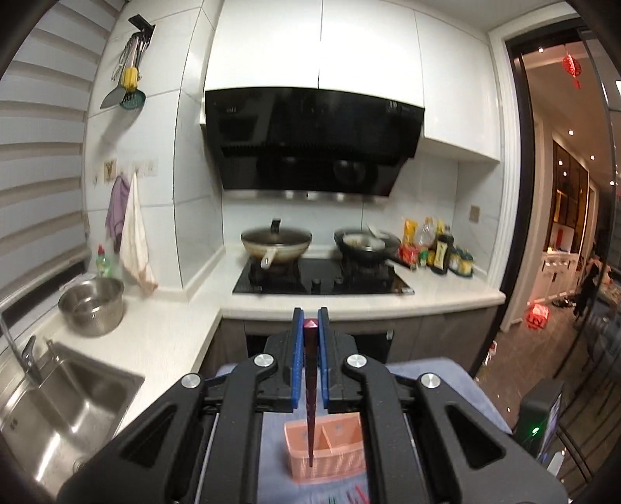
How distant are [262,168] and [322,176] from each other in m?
0.30

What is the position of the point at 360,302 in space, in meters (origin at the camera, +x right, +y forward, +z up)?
(0.193, 0.889, -0.195)

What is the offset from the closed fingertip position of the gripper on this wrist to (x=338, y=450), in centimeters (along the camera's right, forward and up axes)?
(4.1, 12.1, -25.0)

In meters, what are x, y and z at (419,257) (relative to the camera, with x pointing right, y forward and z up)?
(0.629, 1.278, -0.033)

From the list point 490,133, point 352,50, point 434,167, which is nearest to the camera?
point 352,50

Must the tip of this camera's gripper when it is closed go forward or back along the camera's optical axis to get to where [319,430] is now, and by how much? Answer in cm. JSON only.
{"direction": "forward", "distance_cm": 17.8}

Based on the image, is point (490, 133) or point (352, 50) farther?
point (490, 133)

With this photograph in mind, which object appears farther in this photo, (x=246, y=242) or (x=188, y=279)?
(x=246, y=242)

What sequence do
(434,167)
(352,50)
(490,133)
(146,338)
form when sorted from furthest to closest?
(434,167)
(490,133)
(352,50)
(146,338)

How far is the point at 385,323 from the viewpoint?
34.83 inches

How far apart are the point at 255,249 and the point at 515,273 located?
1313 mm

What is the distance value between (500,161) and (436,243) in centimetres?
60.8

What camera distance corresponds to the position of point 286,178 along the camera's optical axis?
1151 mm

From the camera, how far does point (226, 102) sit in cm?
75.4

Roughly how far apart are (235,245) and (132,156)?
32.06 inches

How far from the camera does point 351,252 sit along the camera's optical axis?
1062mm

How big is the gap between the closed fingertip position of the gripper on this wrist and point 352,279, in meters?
0.96

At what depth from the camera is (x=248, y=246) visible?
3.240 ft

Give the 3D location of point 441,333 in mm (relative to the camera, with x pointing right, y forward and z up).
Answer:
(604, 938, -378)

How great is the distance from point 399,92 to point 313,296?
926mm

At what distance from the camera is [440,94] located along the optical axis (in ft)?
2.59

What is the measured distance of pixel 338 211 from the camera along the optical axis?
1332mm

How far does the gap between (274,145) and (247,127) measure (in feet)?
0.48

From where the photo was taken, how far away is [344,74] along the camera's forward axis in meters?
0.75

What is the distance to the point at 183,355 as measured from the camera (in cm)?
53.0

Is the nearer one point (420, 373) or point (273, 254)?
point (420, 373)

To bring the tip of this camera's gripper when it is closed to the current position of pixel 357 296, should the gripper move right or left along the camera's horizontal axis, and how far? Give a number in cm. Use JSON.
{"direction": "right", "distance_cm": 19.1}
